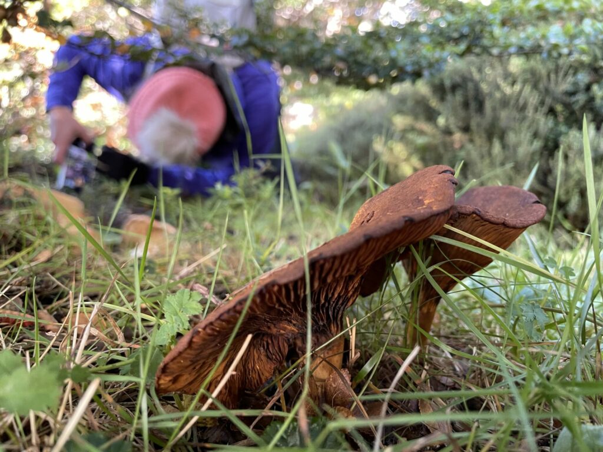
When you look at this photo, can you tell me which of the two, the white pom-pom at (168, 139) or the blue jacket at (131, 76), is positioned farther away from the camera that took it? The blue jacket.
Checking: how far is the blue jacket at (131, 76) from the white pom-pom at (168, 139), in cm? Round it. 39 centimeters.
Can the hand, opened 8.2 centimeters, get around the white pom-pom at (168, 139)? Answer yes or no. No.
